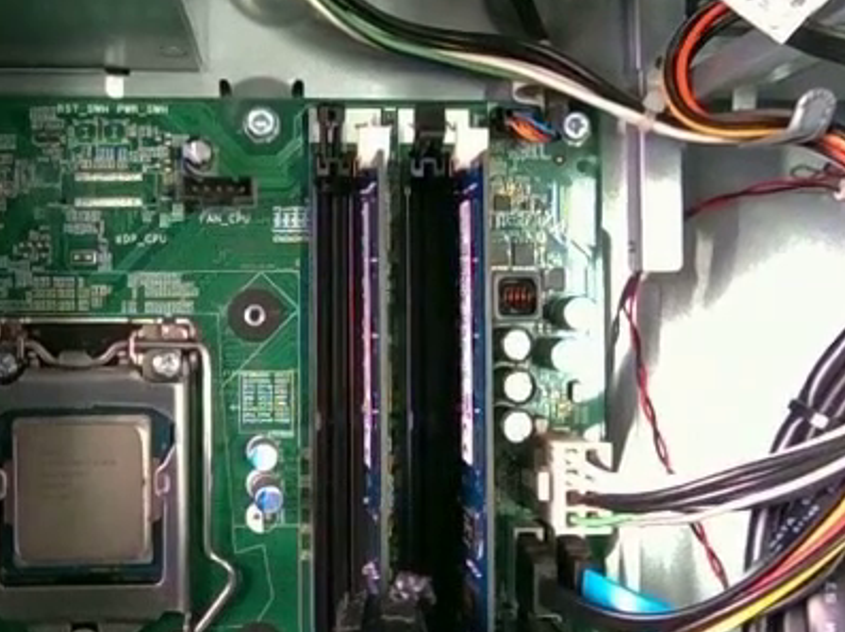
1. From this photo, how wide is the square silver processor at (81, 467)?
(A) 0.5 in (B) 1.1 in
(B)
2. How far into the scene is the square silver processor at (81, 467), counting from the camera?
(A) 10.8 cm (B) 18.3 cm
(B)
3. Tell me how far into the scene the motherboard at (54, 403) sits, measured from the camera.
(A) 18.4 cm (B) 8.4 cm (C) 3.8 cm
(A)
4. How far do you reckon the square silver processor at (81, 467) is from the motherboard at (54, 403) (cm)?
1.5 cm.
